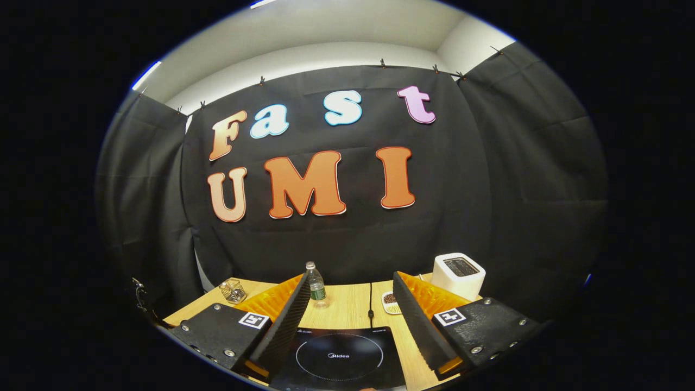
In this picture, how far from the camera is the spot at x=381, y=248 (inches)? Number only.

28.7

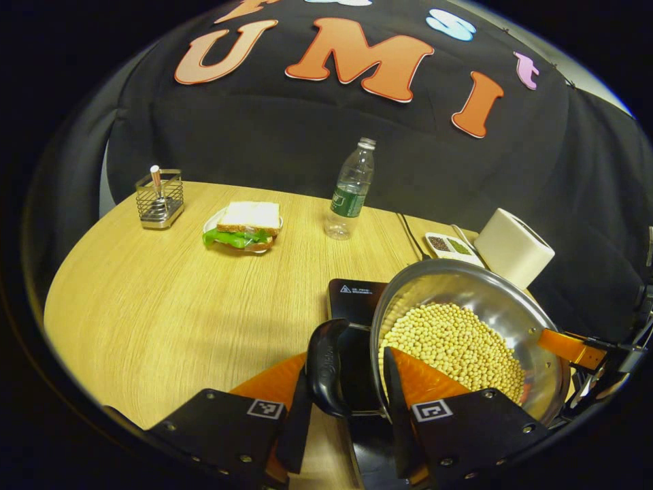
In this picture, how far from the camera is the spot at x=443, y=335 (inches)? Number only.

8.2

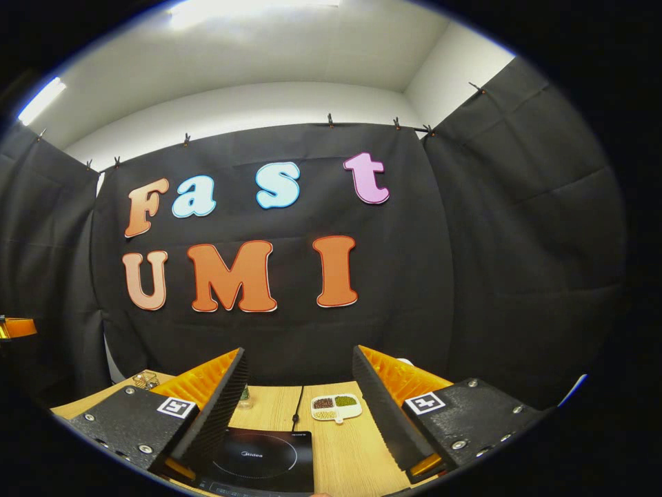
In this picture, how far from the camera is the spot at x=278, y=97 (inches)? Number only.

50.5

